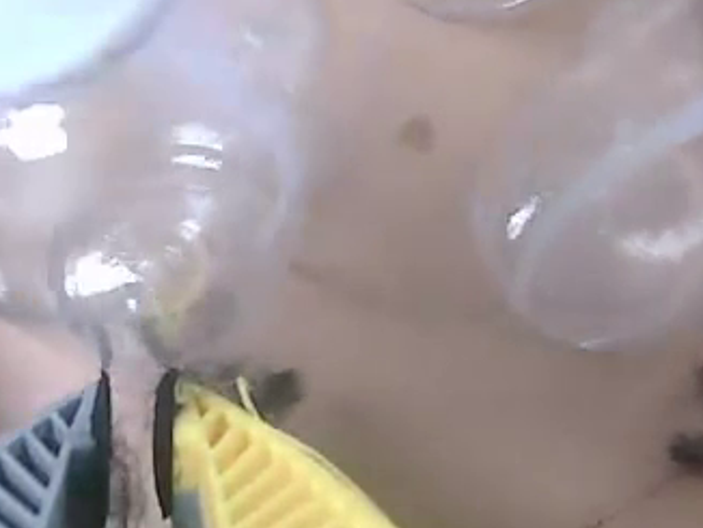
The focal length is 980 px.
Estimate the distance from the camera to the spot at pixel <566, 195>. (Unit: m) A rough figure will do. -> 0.17 m
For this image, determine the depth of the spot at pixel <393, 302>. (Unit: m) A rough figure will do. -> 0.16 m
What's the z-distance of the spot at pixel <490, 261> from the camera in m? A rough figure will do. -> 0.16 m
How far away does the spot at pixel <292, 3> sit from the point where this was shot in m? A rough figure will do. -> 0.17 m
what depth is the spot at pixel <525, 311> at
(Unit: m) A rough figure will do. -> 0.16 m
